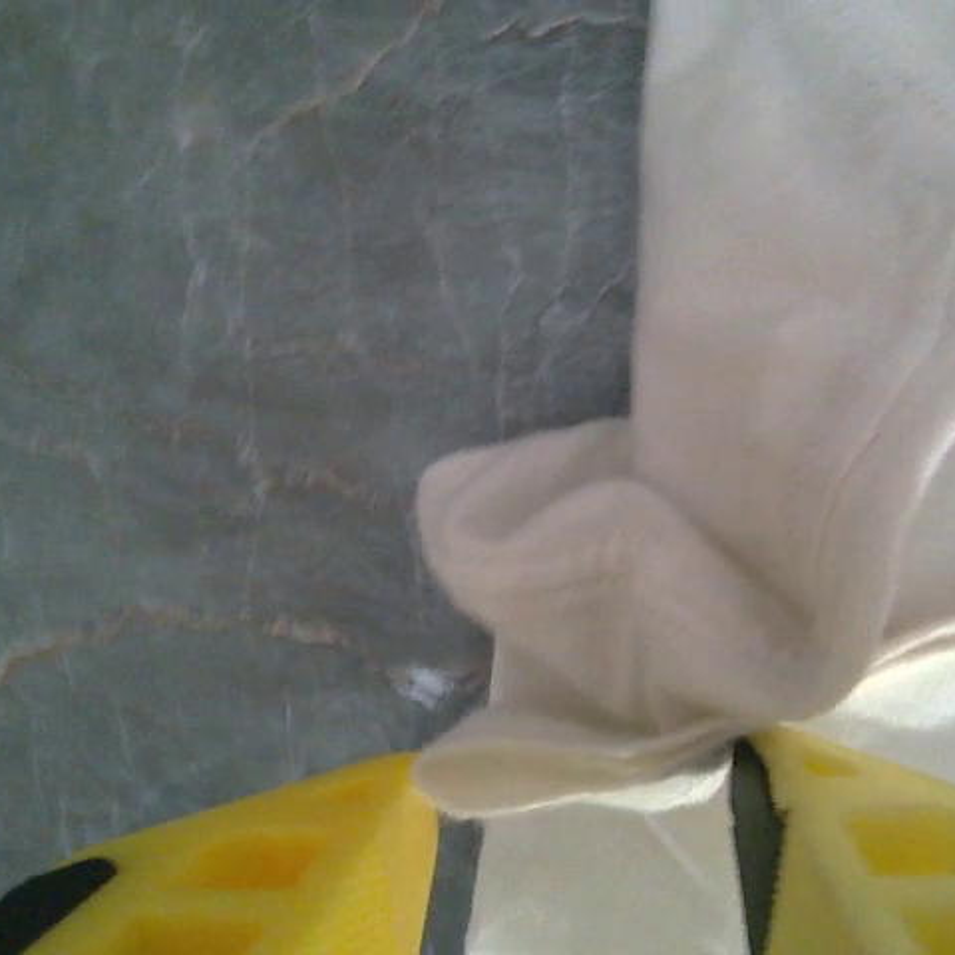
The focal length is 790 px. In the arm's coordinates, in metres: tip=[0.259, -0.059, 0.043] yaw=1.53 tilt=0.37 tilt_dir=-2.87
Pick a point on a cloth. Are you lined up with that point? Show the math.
Cloth: at (920, 432)
Spot straight below the gripper: (586, 750)
Error right in the image: about 0.043 m
Error up in the image: about 0.039 m
Image right, in the arm's axes = (cos(yaw), sin(yaw)) = (cos(1.53), sin(1.53)) = (0.041, 0.999)
Image up, in the arm's axes = (-sin(yaw), cos(yaw)) = (-0.999, 0.041)
Move = error right * image right + error up * image up = 0.043 * (0.041, 0.999) + 0.039 * (-0.999, 0.041) = (-0.037, 0.045) m
Goal = tip + move = (0.259, -0.059) + (-0.037, 0.045) = (0.222, -0.014) m
Distance to move = sqrt((-0.037)^2 + 0.045^2) = 0.058 m
Lined up (within 0.02 m)? 0.058 >= 0.02, so no
